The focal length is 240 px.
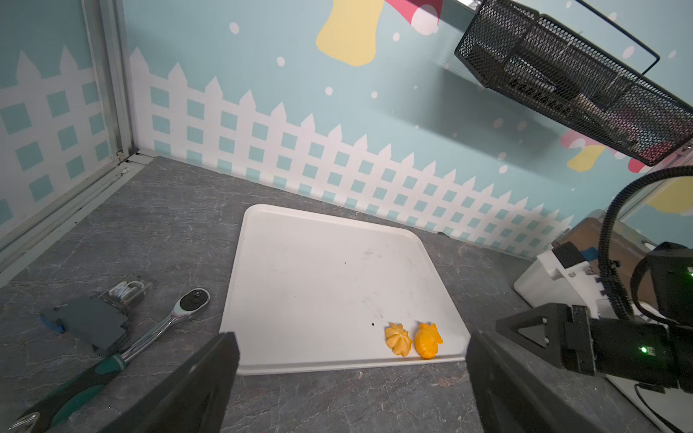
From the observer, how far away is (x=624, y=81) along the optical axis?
353mm

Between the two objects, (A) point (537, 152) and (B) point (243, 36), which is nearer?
(B) point (243, 36)

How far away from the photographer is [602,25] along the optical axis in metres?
0.436

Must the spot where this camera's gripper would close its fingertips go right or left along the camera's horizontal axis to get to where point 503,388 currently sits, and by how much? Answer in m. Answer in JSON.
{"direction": "right", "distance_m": 0.047}

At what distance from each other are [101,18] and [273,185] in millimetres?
355

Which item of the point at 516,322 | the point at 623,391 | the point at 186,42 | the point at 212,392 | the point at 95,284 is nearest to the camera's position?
the point at 212,392

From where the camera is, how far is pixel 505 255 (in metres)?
0.694

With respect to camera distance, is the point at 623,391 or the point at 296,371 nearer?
the point at 296,371

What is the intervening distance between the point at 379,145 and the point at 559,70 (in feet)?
1.012

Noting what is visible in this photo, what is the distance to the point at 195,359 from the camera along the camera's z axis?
0.077 meters

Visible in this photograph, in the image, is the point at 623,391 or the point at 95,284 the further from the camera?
the point at 623,391

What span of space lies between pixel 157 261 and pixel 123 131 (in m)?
0.295

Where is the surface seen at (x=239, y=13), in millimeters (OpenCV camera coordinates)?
(-179, -299, 394)

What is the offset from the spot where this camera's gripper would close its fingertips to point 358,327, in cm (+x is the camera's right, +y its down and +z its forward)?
(1.3, 10.8, 25.4)

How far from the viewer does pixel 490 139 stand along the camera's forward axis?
558 millimetres

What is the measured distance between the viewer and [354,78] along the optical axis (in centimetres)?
46.1

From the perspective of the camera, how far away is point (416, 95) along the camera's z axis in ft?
1.605

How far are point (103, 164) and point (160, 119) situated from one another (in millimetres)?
123

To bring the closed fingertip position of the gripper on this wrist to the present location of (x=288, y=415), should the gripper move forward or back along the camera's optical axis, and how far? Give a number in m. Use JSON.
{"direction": "forward", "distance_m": 0.152}

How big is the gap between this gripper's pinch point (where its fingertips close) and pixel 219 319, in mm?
261

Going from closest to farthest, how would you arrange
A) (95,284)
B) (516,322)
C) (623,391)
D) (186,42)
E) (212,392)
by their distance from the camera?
(212,392) → (95,284) → (516,322) → (186,42) → (623,391)

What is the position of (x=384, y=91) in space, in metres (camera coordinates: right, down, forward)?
(0.069, -0.220, 0.478)

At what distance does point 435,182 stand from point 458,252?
0.577ft

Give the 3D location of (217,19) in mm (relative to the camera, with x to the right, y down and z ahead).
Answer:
(-216, -292, 395)

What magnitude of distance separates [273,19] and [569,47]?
1.452 ft

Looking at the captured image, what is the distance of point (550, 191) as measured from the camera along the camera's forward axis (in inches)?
25.79

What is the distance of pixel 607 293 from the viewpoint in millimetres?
279
